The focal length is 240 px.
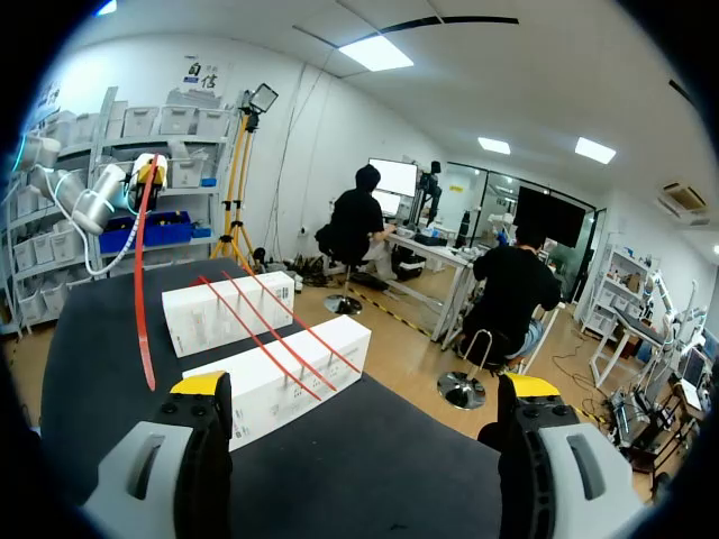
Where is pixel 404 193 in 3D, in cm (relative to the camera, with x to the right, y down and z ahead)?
(40.7, -83.4, 233.0)

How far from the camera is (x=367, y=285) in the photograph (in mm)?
2828

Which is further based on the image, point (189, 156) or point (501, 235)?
point (501, 235)

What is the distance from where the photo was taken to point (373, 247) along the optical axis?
210.7 cm

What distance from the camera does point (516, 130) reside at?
8.220 ft

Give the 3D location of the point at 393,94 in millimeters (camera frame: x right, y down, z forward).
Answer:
(418, -2660, 2756)

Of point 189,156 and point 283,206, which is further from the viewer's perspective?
point 283,206

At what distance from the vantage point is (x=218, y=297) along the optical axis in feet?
1.172

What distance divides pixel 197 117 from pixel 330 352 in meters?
2.025

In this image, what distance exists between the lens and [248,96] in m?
1.337

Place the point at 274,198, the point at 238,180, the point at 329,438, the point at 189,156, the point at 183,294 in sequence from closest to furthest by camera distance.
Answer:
the point at 329,438 < the point at 183,294 < the point at 189,156 < the point at 238,180 < the point at 274,198

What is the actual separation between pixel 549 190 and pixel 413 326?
4727 millimetres

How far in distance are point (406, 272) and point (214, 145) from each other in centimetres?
280.4

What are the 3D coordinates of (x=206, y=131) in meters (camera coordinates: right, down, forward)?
(-1.261, -1.128, 1.302)

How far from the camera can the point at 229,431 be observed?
0.066 meters

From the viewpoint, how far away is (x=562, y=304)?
1185 mm

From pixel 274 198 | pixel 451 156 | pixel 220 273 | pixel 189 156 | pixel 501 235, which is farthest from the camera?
pixel 451 156

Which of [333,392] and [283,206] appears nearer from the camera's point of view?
[333,392]

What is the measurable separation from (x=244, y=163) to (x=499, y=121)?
3.337 m

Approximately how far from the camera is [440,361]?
5.585ft

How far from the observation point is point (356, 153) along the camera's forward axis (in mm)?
3213

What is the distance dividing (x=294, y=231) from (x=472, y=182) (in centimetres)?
429.9

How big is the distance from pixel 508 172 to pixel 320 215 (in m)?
4.440
